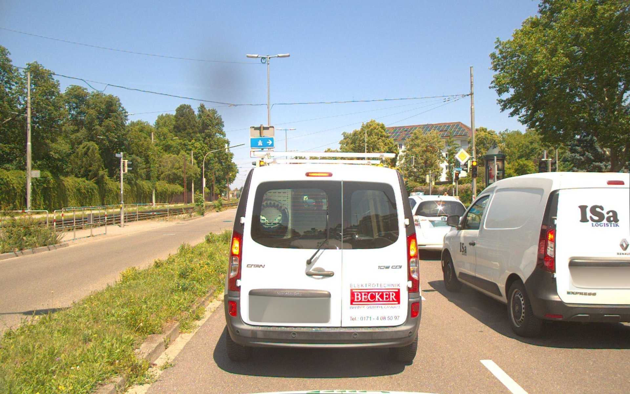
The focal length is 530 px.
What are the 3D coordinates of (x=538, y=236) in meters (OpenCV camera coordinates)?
(2.34, 0.44, 5.66)

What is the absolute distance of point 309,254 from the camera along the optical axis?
4.35 m

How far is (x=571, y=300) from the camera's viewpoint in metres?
5.39

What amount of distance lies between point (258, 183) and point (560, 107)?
40299mm

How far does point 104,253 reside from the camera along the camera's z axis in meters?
14.5

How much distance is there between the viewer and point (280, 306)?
14.0ft

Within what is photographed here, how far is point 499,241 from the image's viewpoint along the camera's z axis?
6.66m

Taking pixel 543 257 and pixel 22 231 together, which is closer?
pixel 543 257

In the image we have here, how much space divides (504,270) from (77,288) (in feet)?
22.2

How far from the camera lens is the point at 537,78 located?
39349 millimetres

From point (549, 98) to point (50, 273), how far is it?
3590cm

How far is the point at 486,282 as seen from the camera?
713 centimetres

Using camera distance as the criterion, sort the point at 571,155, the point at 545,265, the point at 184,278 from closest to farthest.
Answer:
the point at 545,265 → the point at 184,278 → the point at 571,155

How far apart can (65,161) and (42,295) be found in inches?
1947

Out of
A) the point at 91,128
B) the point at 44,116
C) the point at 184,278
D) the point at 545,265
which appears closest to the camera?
the point at 545,265

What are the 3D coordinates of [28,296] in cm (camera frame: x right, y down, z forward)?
(-455, 153, 826)

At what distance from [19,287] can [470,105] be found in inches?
1435

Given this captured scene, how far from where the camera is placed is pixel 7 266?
40.5ft

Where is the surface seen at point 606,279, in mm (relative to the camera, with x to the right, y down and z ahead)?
(2912, 827, 5384)

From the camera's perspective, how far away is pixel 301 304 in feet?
14.1

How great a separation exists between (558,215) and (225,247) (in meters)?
8.75

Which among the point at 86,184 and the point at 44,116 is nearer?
the point at 44,116

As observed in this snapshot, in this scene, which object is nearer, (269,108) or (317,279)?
(317,279)
